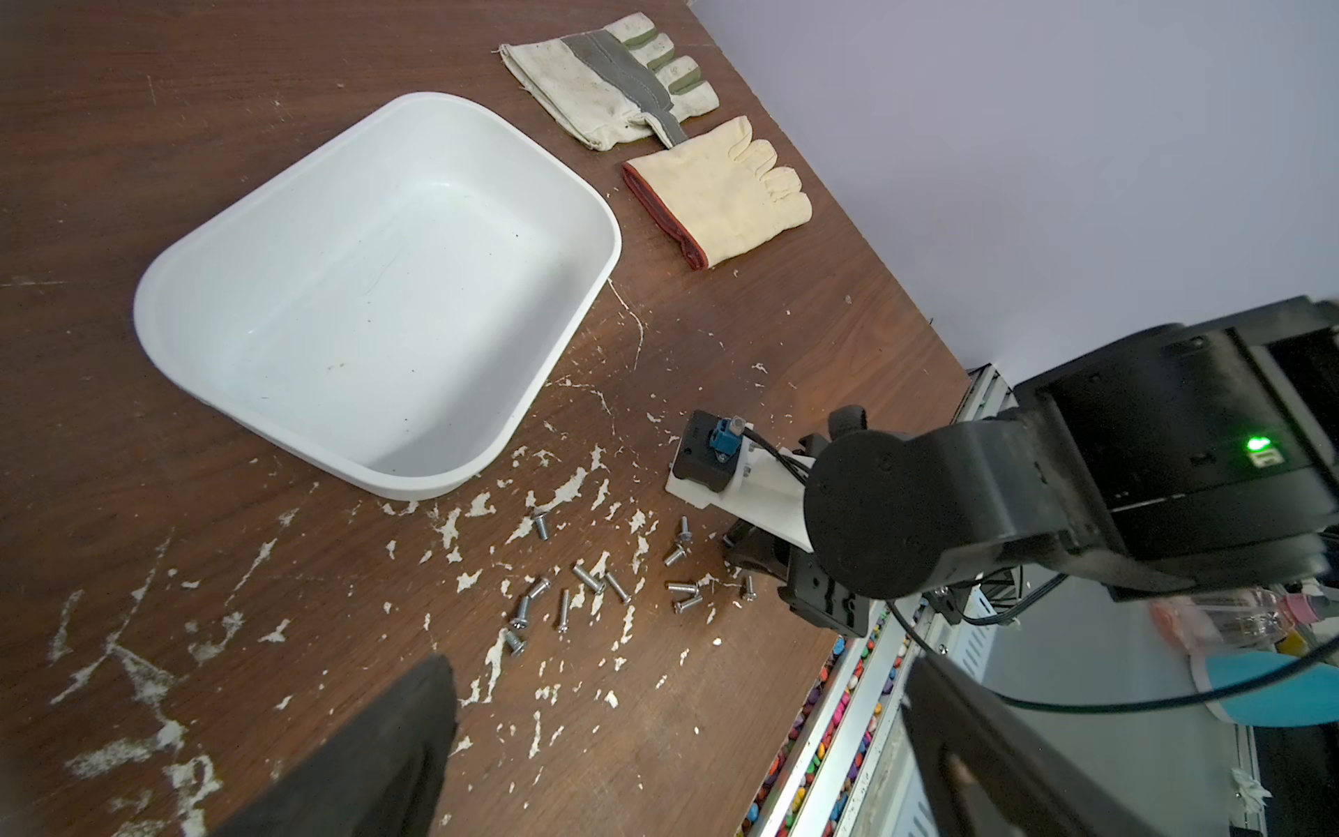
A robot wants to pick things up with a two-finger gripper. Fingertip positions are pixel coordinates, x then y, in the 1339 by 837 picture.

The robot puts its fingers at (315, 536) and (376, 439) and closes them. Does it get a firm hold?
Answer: Yes

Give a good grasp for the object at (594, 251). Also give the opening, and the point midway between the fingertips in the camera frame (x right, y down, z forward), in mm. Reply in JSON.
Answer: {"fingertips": [[517, 342], [578, 378]], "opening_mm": 43, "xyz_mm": [-81, -32, 302]}

